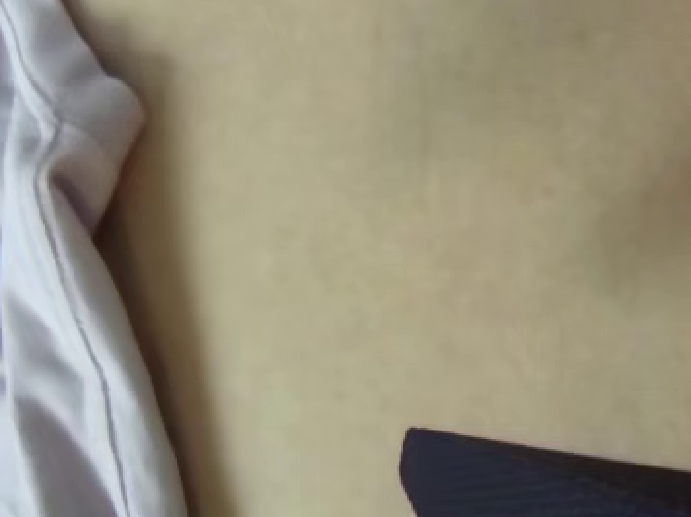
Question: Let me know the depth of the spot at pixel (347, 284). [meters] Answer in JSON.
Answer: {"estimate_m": 0.169}

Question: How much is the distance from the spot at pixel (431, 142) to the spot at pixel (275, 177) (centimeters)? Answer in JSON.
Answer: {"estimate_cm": 4.2}

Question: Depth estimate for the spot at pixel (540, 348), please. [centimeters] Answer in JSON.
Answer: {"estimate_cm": 15.6}

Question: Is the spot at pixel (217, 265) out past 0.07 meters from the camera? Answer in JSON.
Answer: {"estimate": true}

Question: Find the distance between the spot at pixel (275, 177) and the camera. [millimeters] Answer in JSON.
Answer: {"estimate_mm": 175}

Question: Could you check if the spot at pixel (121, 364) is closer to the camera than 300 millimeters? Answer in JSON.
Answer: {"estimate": true}

